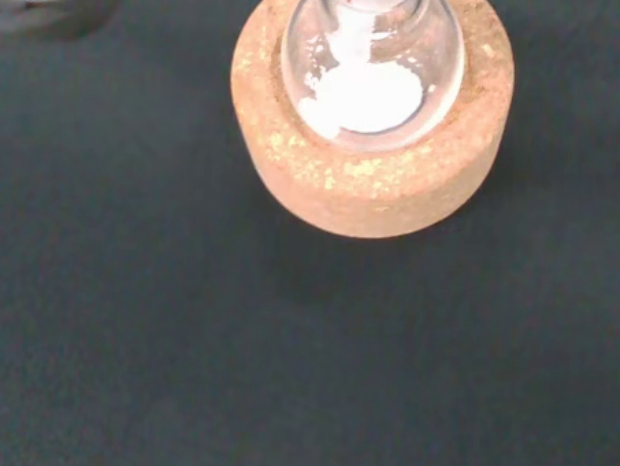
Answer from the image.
Input: Quick one: depth of the flask located at (367, 70)? [inches]
Output: Roughly 8.6 in.
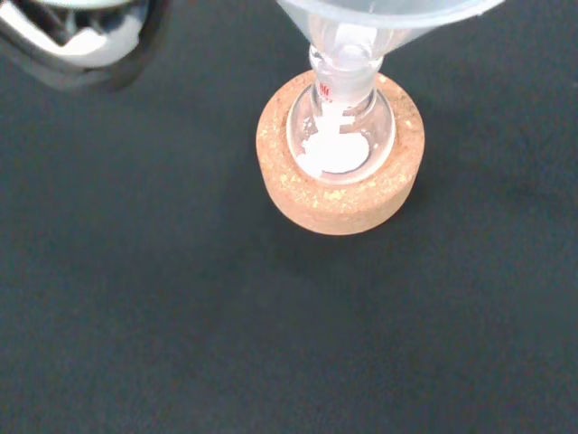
Input: Quick one: depth of the point at (477, 228)? [inches]
Output: Roughly 10.7 in.
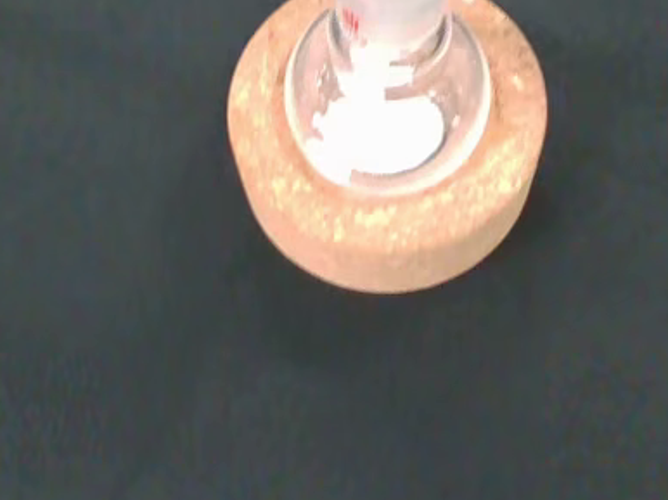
Input: Quick one: depth of the round-bottom flask located at (390, 102)? [inches]
Output: Roughly 9.6 in.
